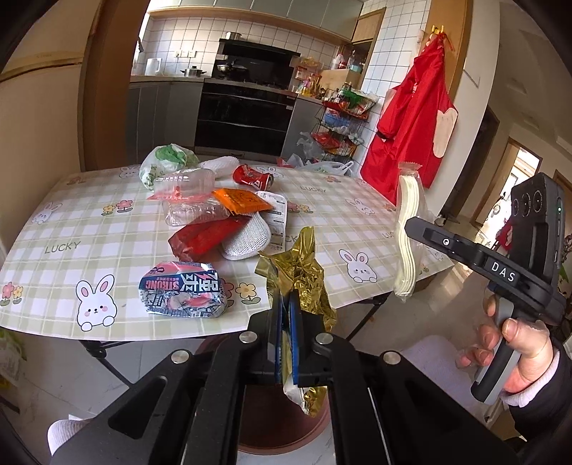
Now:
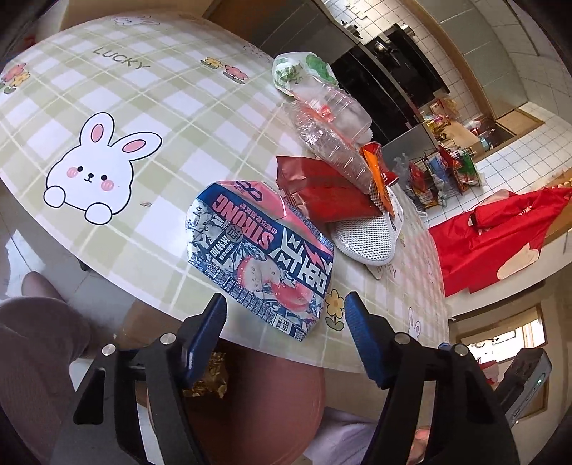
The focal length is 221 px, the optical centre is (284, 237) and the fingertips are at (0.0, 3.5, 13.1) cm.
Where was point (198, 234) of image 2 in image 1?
[146, 301]
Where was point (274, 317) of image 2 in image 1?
[191, 313]
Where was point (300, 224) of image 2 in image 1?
[187, 267]
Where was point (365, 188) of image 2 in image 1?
[223, 215]
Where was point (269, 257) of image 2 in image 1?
[180, 291]
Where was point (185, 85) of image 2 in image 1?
[104, 238]
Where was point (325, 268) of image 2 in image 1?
[213, 277]
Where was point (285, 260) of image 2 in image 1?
[189, 287]
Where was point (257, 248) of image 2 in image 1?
[173, 291]
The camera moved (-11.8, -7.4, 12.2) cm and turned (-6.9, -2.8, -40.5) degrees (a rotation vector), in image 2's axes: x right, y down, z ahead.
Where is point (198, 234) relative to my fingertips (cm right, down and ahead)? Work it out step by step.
Same point in image 1: (146, 301)
Lens distortion: too large to triangulate
Estimated depth ≈ 12.2 cm
Right of the camera ≈ -5.0 cm
Down from the camera ≈ -0.2 cm
Offset = (right, down, depth) - fingertips = (-5.0, -0.2, 12.2) - (0.0, 3.5, 13.1) = (-5.0, -3.7, -0.9) cm
Between the fingers? no
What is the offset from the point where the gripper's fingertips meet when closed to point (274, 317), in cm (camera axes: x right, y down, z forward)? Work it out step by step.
Same point in image 1: (191, 313)
Lens distortion: large, but it has little effect on this depth
With the camera's turn undone = (191, 313) rotated by (6.9, 2.8, 40.5) degrees = (187, 214)
Shift in y = 214 - 317 = -103 px
Pixels from centre = 214 - 237 = -23 px
Depth = (focal length × move down - pixels from centre × move ahead) / shift = (221 × (-7.4) - (-23) × 12.2) / (-103) = (-1635.4 - (-280.6)) / (-103) = -1354.8 / (-103) = 13.2 cm
Right of the camera ≈ -0.6 cm
Down from the camera ≈ 5.0 cm
Offset = (right, down, depth) - fingertips = (-0.6, 5.0, 13.2) - (0.0, 3.5, 13.1) = (-0.6, 1.5, 0.1) cm
Between the fingers? maybe
